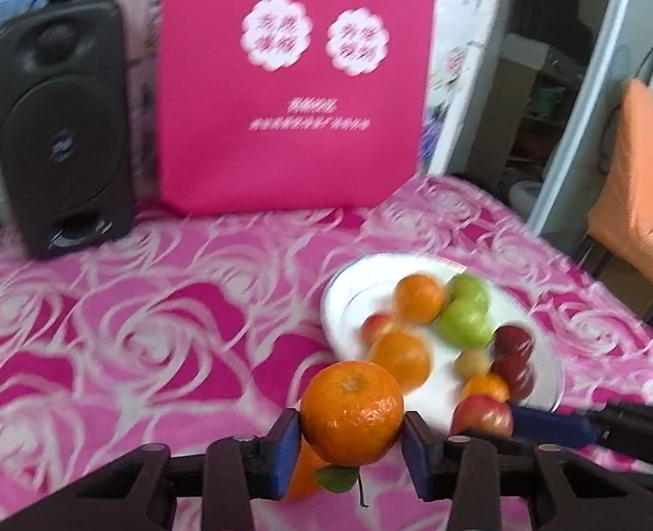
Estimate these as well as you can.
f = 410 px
Of point (149, 307) and point (420, 518), which has the smaller depth?
=> Point (420, 518).
What is the Euclidean distance between point (420, 518) and point (453, 329) in inches?
=> About 6.1 in.
Given point (91, 290) and point (133, 36), return the one closer to the camera.
=> Point (91, 290).
